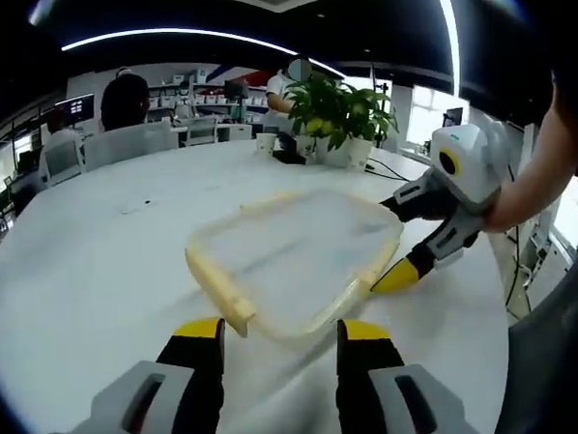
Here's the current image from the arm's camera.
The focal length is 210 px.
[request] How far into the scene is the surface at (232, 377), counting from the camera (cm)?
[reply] 10.3 centimeters
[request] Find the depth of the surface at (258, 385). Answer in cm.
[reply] 10.1 centimeters
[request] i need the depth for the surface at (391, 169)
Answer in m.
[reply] 0.785 meters
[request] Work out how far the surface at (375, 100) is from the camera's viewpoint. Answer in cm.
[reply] 51.7 centimeters
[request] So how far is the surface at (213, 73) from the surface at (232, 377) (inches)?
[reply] 252.7 inches
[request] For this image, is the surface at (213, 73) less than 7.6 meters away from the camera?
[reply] yes
